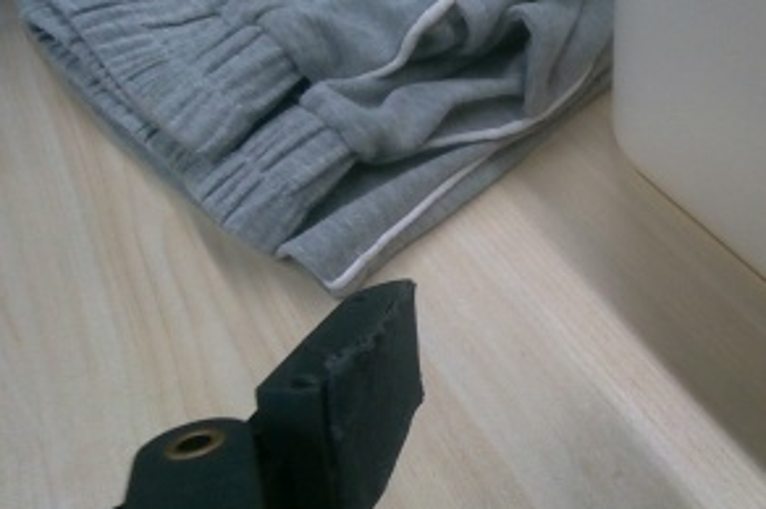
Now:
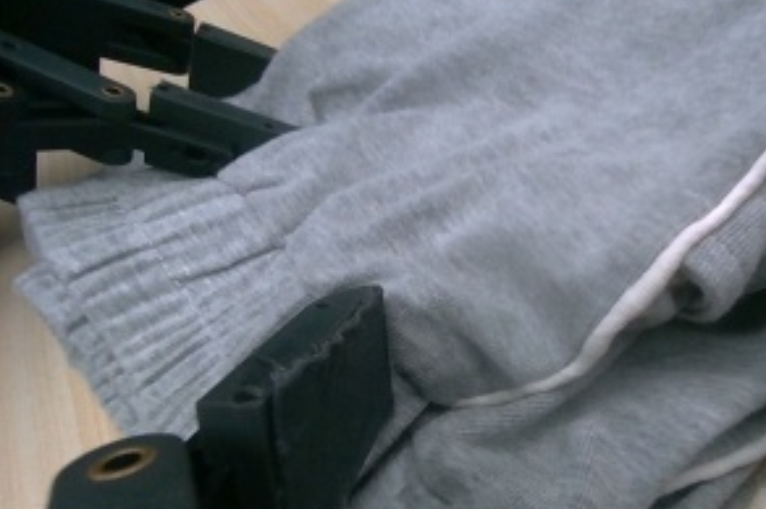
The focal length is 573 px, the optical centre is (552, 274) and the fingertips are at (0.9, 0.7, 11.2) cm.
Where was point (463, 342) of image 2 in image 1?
[328, 42]
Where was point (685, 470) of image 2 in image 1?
[452, 128]
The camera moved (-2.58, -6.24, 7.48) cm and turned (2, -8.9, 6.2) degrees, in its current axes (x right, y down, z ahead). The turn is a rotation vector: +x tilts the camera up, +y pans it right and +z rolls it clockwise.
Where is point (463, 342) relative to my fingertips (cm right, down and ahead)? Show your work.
Same point in image 1: (328, 42)
Lens distortion: small
Without the rotation = (328, 42) rotated by (-2, 8.9, -6.2) degrees = (407, 95)
Shift in y = 95 - 342 = -247 px
Pixels from centre = 95 - 274 = -179 px
Depth = (focal length · move down - pixels from centre · move ahead) / shift = (573 · (-6.24) - (-179) · 7.48) / (-247) = (-3575.52 - (-1338.92)) / (-247) = -2236.6 / (-247) = 9.1 cm
Right of the camera = (x - centre x) · depth / focal length = (463 - 552) · 9.1 / 573 = -1.4 cm
Down from the camera = (y - centre y) · depth / focal length = (342 - 274) · 9.1 / 573 = 1.1 cm
Offset = (right, down, depth) - fingertips = (-1.4, 1.1, 9.1) - (0.9, 0.7, 11.2) = (-2.3, 0.4, -2.1) cm
Would the fingertips close on that exact spot? maybe
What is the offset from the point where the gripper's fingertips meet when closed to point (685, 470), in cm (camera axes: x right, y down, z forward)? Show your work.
Same point in image 1: (452, 128)
Lens distortion: small
Without the rotation = (452, 128) rotated by (-2, 8.9, -6.2) degrees = (529, 158)
Shift in y = 158 - 470 = -312 px
Pixels from centre = 158 - 274 = -116 px
Depth = (focal length · move down - pixels from centre · move ahead) / shift = (573 · (-6.24) - (-116) · 7.48) / (-312) = (-3575.52 - (-867.68)) / (-312) = -2707.84 / (-312) = 8.7 cm
Right of the camera = (x - centre x) · depth / focal length = (685 - 552) · 8.7 / 573 = 2.0 cm
Down from the camera = (y - centre y) · depth / focal length = (470 - 274) · 8.7 / 573 = 3.0 cm
Offset = (right, down, depth) - fingertips = (2.0, 3.0, 8.7) - (0.9, 0.7, 11.2) = (1.1, 2.3, -2.5) cm
Would the fingertips close on that exact spot? maybe
